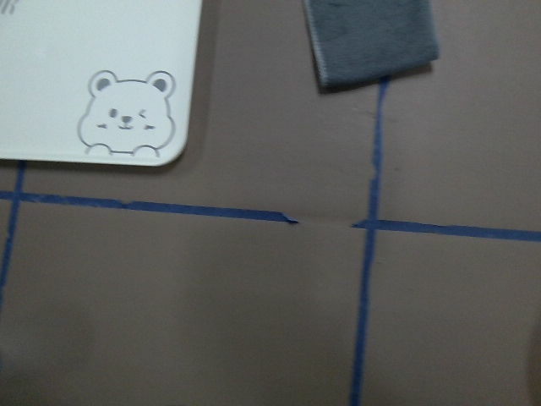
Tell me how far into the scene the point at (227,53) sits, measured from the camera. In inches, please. Roughly 16.9 in.
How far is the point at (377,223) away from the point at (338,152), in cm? Roughly 8.2 cm.
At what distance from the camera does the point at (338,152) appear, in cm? Roughly 40.2 cm.
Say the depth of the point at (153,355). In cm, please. Roughly 40.3 cm.
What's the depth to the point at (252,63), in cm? Roughly 42.5 cm.
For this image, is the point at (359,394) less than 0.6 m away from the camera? Yes.
